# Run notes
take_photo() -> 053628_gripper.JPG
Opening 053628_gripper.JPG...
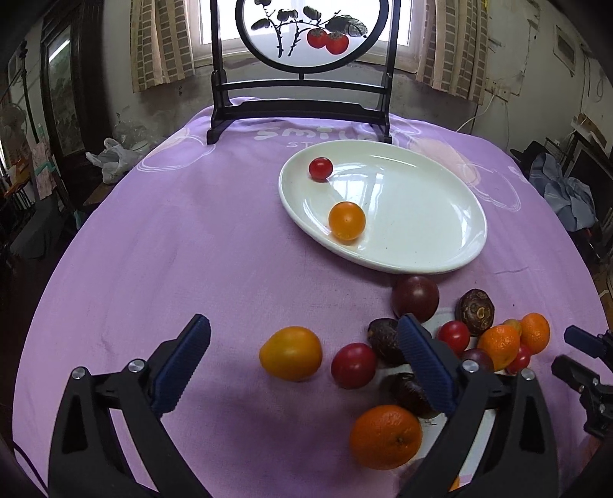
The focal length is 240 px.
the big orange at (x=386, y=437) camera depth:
3.7 in
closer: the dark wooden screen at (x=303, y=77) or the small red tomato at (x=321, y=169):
the small red tomato
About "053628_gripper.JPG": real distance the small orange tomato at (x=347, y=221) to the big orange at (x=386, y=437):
6.8 in
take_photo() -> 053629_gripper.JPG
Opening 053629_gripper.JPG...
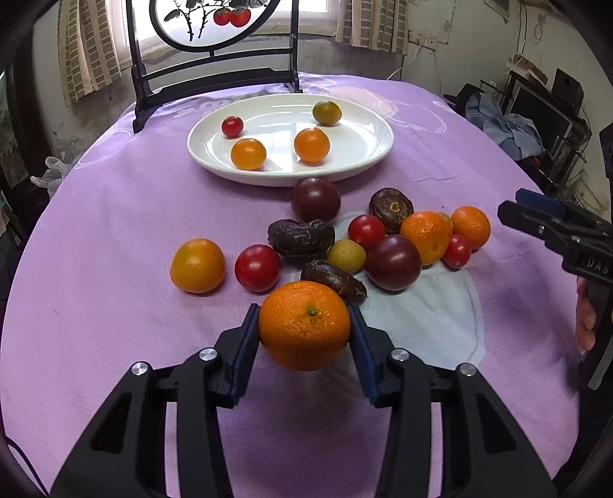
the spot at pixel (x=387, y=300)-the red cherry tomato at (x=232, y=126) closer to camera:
the spot at pixel (x=387, y=300)
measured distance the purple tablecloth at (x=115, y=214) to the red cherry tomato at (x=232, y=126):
7.2 in
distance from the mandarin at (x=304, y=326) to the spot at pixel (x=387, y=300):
3.5 in
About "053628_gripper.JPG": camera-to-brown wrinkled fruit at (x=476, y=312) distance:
6.3 in
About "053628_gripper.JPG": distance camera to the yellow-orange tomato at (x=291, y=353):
5.3 in
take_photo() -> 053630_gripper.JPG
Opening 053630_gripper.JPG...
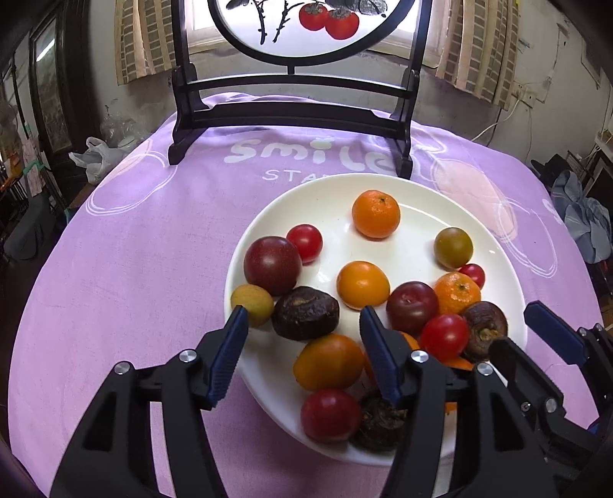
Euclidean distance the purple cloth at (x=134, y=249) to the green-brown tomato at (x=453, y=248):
12.0 in
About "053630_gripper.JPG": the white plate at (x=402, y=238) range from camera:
8.5 in
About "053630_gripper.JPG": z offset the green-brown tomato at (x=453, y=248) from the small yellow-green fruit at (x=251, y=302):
1.7 in
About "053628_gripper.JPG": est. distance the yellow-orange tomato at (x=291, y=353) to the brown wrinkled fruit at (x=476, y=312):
6.3 in
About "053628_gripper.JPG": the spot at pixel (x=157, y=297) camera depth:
7.2 in
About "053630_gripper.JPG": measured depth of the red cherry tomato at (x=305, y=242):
7.1 in
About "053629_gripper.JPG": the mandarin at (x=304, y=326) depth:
3.8 in
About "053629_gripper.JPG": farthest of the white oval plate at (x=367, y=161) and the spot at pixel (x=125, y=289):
the white oval plate at (x=367, y=161)
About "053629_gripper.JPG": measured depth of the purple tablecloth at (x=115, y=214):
7.9 in
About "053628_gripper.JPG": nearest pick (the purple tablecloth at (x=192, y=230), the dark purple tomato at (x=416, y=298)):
the dark purple tomato
